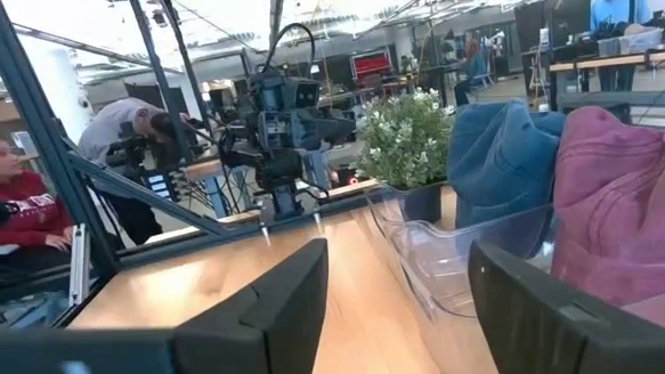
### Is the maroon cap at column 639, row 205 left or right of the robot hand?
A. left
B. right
B

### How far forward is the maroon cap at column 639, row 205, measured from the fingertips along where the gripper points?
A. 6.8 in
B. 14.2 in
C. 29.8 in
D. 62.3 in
A

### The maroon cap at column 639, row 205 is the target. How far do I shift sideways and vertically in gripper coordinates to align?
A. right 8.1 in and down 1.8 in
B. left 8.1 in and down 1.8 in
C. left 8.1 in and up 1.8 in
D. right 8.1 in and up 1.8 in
A

